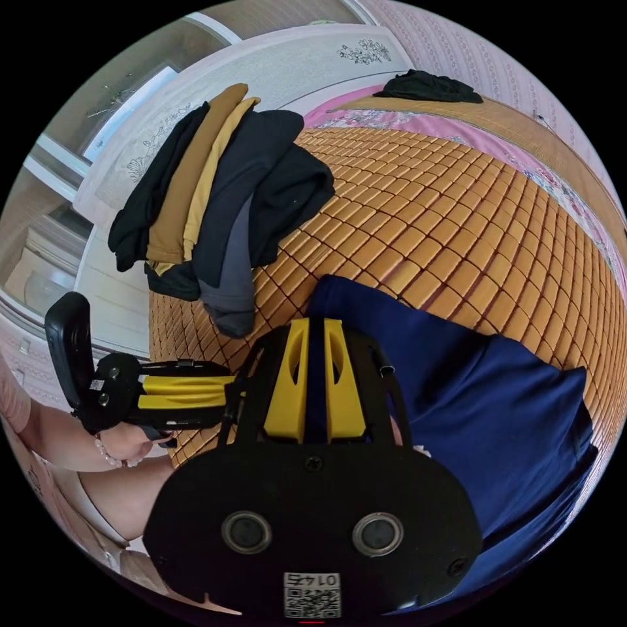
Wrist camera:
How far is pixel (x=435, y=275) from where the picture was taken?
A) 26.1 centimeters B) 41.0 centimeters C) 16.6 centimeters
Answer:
C
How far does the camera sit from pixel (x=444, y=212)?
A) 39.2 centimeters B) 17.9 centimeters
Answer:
B
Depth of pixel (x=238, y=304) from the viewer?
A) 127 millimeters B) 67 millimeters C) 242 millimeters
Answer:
C
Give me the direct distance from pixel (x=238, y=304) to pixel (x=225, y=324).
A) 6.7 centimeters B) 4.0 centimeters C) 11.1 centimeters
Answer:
B
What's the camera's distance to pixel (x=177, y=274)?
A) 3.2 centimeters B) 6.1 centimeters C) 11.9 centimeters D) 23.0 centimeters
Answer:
D
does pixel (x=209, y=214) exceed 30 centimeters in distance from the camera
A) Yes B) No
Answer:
B
